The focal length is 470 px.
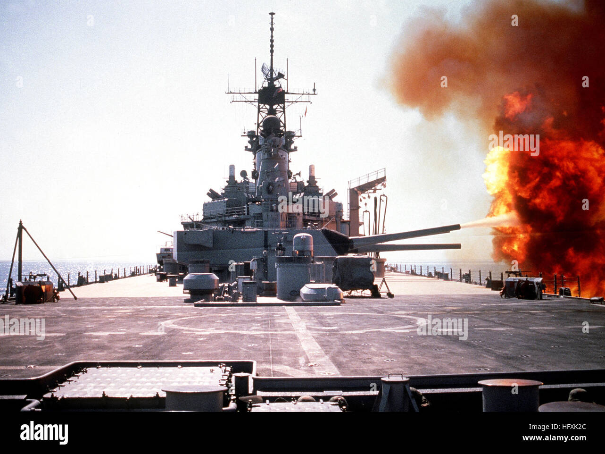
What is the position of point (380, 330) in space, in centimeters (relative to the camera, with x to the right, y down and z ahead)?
(243, 321, 1457)

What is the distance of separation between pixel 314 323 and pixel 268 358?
6.36 meters

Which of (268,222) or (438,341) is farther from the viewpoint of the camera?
(268,222)

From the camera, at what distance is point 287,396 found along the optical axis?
21.2 feet

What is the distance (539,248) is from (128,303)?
2406cm

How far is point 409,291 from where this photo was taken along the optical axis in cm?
3211

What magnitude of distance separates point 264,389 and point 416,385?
7.54ft

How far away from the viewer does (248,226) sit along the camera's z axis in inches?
1618

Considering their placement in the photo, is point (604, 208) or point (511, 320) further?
point (604, 208)

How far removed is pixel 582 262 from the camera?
2819 cm

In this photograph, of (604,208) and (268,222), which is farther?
(268,222)

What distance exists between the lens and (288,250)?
33814mm

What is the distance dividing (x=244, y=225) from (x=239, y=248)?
6.49 m

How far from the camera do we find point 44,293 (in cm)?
2496

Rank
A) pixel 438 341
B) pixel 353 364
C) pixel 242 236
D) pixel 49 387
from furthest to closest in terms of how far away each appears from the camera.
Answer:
pixel 242 236 → pixel 438 341 → pixel 353 364 → pixel 49 387

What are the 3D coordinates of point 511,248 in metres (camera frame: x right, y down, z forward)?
(13.17, 1.35, 29.39)

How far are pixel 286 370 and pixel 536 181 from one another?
22238mm

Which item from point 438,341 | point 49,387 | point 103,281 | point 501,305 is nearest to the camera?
point 49,387

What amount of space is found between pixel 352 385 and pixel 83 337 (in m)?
9.44

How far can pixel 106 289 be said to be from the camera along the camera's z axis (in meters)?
36.7

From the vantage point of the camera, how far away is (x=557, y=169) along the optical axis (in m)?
25.3

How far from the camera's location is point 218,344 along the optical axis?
1193 centimetres

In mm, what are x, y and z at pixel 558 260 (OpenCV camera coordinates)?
(15939, 2069, 29086)
